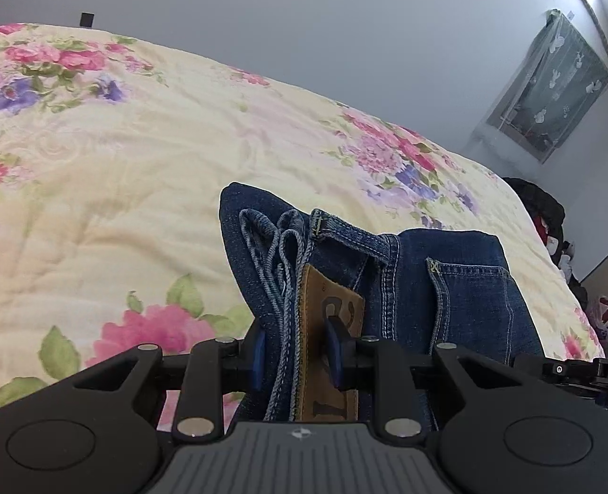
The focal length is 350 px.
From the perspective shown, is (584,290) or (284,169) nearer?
(284,169)

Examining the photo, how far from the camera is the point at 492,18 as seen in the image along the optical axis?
5.017 feet

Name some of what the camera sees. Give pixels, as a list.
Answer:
- covered window [549,85]

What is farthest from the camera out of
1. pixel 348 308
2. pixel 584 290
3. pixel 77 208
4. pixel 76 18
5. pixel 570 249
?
pixel 570 249

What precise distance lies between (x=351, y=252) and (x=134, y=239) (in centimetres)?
26.2

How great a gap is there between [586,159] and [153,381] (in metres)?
3.423

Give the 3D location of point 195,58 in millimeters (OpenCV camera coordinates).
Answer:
(-259, -447, 724)

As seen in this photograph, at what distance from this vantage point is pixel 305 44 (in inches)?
64.63

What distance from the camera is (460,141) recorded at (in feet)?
7.098

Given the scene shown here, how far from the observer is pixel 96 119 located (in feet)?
1.415

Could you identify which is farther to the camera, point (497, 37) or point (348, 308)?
point (497, 37)

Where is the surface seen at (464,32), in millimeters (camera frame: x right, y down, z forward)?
(932, -1237, 1610)

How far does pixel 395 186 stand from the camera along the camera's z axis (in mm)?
671

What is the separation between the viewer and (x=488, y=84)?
1858 millimetres

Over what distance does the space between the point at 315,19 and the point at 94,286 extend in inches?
69.41

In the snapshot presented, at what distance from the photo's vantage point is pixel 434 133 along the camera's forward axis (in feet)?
6.911

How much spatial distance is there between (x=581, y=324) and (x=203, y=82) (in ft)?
3.402

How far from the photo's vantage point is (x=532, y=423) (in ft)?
0.176
